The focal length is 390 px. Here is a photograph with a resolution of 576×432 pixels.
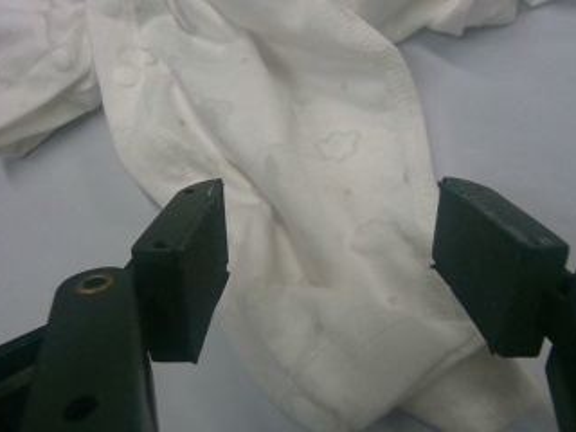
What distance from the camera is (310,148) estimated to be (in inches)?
5.66

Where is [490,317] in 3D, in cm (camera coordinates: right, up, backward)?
(4.0, -2.0, -7.5)

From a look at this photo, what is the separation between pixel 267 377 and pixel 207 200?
48mm

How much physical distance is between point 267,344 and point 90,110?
6.21 inches

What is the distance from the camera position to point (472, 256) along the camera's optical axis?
0.081 meters

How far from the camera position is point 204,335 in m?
0.084

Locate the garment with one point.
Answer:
(310, 116)

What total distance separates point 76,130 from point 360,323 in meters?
0.180

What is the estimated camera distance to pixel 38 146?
209 mm

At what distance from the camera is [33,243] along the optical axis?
0.602 feet

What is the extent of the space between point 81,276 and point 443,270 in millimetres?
77

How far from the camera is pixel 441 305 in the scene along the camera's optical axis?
0.096 m

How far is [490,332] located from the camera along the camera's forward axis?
0.074 m

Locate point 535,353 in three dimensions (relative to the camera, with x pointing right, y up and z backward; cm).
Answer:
(4.7, -2.6, -7.3)

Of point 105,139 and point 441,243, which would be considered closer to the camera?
point 441,243

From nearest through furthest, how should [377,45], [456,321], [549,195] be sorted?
[456,321] → [549,195] → [377,45]

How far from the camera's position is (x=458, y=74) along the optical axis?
0.459 feet
